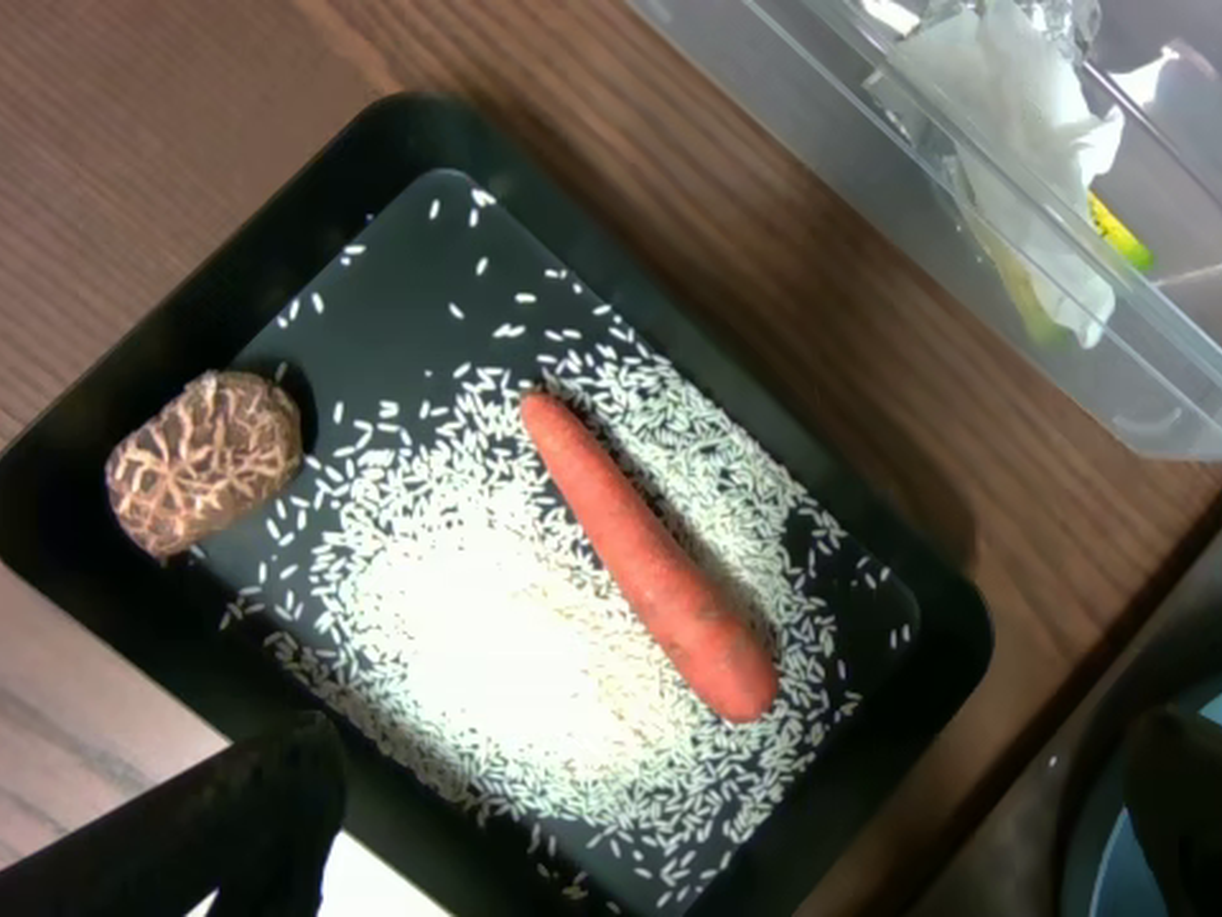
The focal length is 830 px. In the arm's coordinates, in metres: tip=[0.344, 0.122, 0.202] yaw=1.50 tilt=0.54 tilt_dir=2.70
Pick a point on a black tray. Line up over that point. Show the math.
Black tray: pixel (146, 602)
Where the gripper would land: (613, 580)
Error right in the image ≈ -0.148 m
Error up in the image ≈ -0.007 m
Image right, in the arm's axes = (cos(yaw), sin(yaw)) = (cos(1.50), sin(1.50)) = (0.071, 0.997)
Image up, in the arm's axes = (-sin(yaw), cos(yaw)) = (-0.997, 0.071)
Move = error right × image right + error up × image up = -0.148 × (0.071, 0.997) + (-0.007) × (-0.997, 0.071) = (-0.004, -0.148) m
New position = tip + move = (0.344, 0.122) + (-0.004, -0.148) = (0.340, -0.026) m
Length of the move = √((-0.004)² + (-0.148)²) = 0.148 m
Lined up before the move (within 0.02 m)? 0.148 ≥ 0.02, so no
